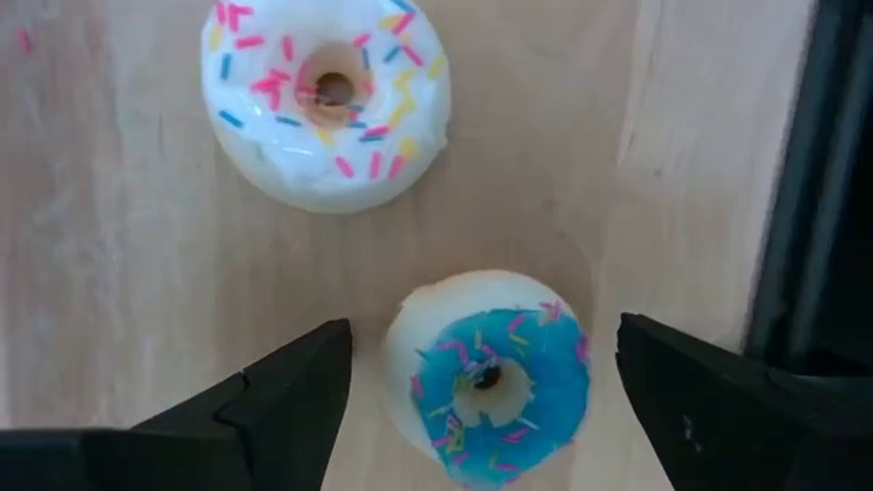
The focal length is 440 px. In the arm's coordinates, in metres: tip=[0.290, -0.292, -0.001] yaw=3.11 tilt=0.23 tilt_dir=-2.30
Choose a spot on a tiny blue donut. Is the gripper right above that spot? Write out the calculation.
Tiny blue donut: pixel (487, 378)
Going straight down, the gripper lands at: (480, 326)
Offset right in the picture: about -0.001 m
Offset up in the picture: about -0.009 m
Picture right, in the arm's axes = (cos(yaw), sin(yaw)) = (cos(3.11), sin(3.11)) = (-1.000, 0.032)
Picture up, in the arm's axes = (-sin(yaw), cos(yaw)) = (-0.032, -1.000)
Move = offset right * picture right + offset up * picture up = -0.001 * (-1.000, 0.032) + (-0.009) * (-0.032, -1.000) = (0.001, 0.009) m
Target = tip + move = (0.290, -0.292) + (0.001, 0.009) = (0.291, -0.283) m
Length of the move = sqrt(0.001^2 + 0.009^2) = 0.009 m
Lined up (within 0.02 m)? 0.009 < 0.02, so yes
